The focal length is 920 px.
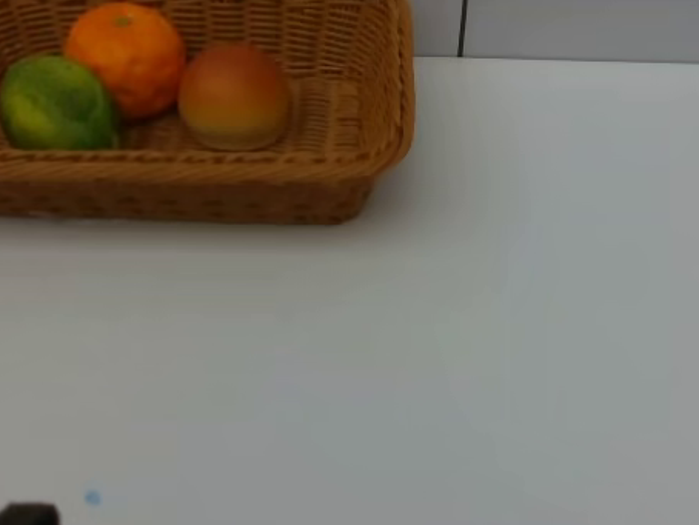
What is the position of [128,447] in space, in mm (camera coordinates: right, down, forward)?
(-106, 89, 448)

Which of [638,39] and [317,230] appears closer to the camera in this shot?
[317,230]

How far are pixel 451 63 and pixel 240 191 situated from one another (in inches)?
9.26

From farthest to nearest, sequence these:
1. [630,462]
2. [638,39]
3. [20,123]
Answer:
[638,39] > [20,123] > [630,462]

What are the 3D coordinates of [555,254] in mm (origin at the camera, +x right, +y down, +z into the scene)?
(119, -4, 535)

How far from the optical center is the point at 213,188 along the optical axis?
0.51 meters

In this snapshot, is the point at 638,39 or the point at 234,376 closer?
the point at 234,376

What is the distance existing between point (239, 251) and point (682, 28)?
0.34 meters

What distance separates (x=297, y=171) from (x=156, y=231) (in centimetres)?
11.7

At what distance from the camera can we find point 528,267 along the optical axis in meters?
0.53

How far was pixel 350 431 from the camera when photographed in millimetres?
450

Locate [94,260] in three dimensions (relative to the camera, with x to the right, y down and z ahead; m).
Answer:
(-0.147, -0.001, 0.541)

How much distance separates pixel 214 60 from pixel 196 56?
0.08m

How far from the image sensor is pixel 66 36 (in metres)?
0.63

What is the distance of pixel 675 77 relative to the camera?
659 mm

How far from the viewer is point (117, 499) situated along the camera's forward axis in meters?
0.43

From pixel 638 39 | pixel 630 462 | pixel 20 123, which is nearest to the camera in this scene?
pixel 630 462

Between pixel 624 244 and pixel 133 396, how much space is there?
28.9 cm

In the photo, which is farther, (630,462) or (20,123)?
(20,123)

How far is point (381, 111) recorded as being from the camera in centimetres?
56.3

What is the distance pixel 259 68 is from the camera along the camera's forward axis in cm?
56.9

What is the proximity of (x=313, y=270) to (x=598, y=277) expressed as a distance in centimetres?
16.1

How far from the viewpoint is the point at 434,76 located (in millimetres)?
668
